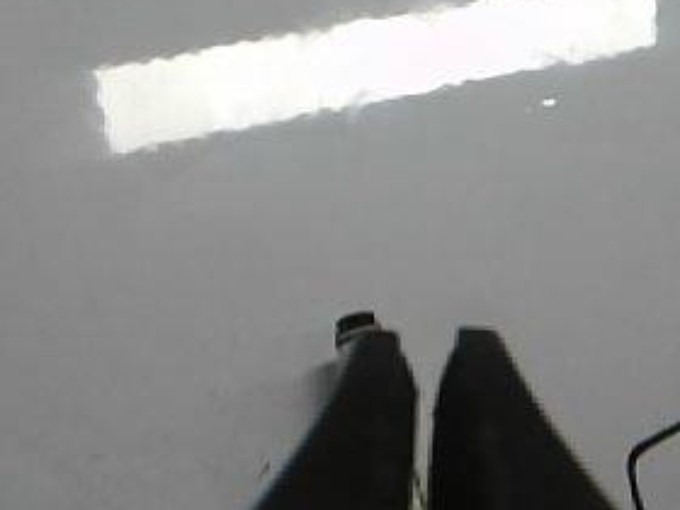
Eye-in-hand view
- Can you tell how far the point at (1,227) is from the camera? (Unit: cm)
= 40
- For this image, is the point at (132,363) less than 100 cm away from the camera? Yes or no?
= yes
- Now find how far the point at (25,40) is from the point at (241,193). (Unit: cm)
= 9
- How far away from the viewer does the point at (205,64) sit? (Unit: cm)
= 43
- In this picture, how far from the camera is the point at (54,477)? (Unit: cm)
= 37
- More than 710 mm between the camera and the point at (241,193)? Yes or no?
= no
